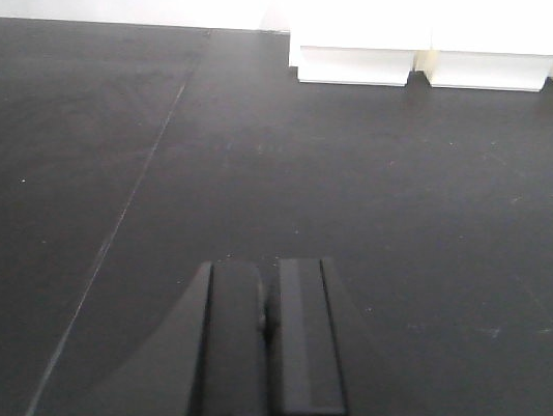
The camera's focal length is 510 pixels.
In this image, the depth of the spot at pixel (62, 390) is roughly 270 millimetres.
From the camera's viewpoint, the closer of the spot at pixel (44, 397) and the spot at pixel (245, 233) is the spot at pixel (44, 397).
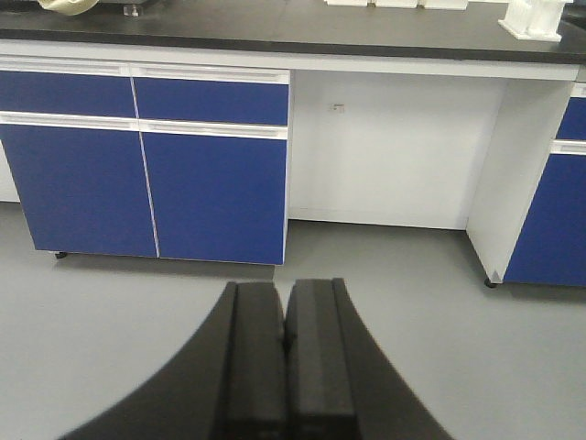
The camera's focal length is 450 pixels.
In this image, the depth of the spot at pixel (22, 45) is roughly 1084 millimetres.
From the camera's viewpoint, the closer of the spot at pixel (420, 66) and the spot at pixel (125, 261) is the spot at pixel (420, 66).
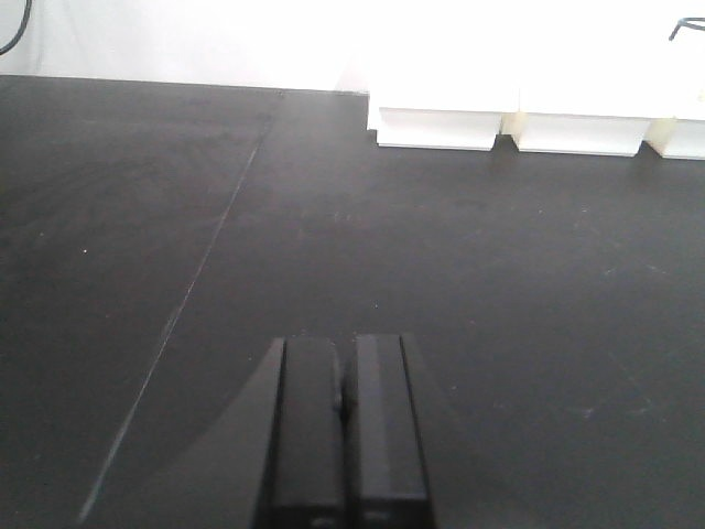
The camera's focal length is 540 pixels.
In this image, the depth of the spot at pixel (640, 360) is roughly 341 millimetres.
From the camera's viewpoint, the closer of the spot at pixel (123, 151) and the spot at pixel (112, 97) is the spot at pixel (123, 151).
